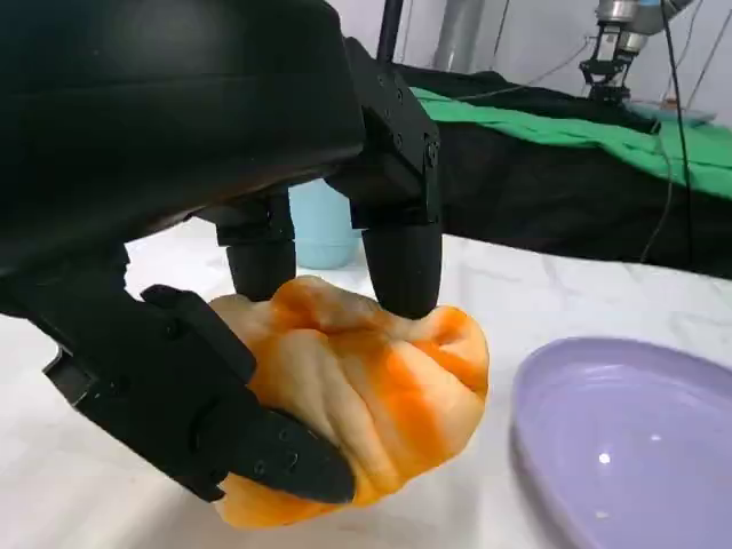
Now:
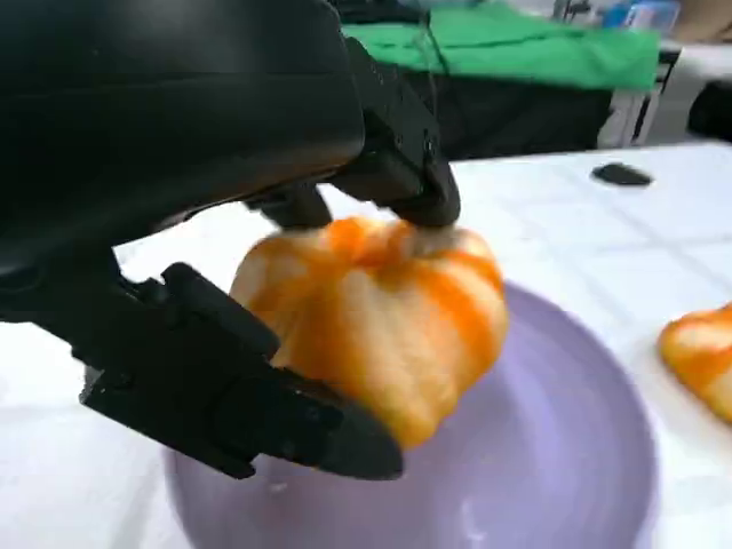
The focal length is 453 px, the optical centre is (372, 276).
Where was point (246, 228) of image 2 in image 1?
[495, 276]
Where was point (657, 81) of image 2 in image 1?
out of view
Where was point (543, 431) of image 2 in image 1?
out of view
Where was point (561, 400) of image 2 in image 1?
out of view
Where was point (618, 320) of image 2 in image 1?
out of view
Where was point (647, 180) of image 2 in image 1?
out of view
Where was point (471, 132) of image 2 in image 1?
[694, 248]
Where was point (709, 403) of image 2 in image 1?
out of view
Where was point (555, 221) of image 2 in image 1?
out of view
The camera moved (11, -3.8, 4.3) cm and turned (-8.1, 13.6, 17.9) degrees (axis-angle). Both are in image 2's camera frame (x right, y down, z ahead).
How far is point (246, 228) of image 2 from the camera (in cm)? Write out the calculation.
In image 1: (495, 276)
Lens distortion: small
Corrected for the turn = (495, 276) rotated by (8.1, -13.6, -17.9) degrees = (371, 193)
Parallax in x = 371 − 246 = 125 px
Pixels from centre = 371 − 372 = -1 px
Depth = (focal length × move right − pixels from centre × move ahead) / parallax = (453 × 11 − (-1) × 4.3) / 125 = (4983 − (-4.3)) / 125 = 4987.3 / 125 = 39.9 cm
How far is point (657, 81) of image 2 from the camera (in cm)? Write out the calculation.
In image 1: out of view, so can't triangulate
Estimated depth ≈ 66.9 cm
